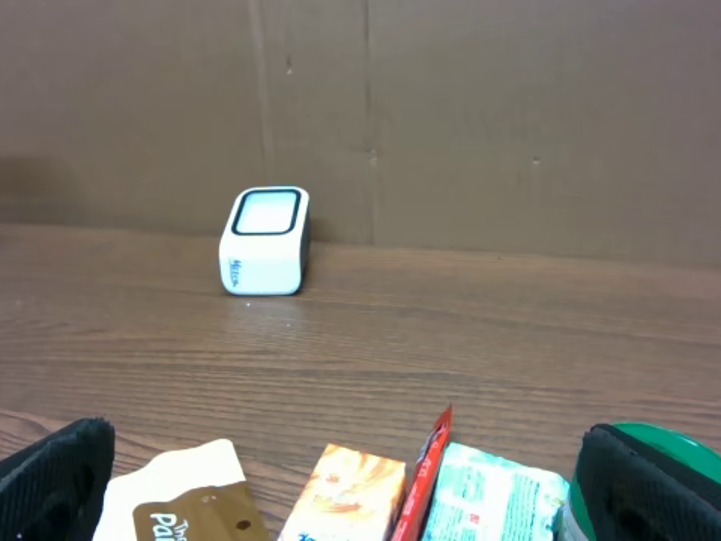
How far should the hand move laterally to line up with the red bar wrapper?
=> Right: 3.9cm
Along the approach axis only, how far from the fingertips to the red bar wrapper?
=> 11.8cm
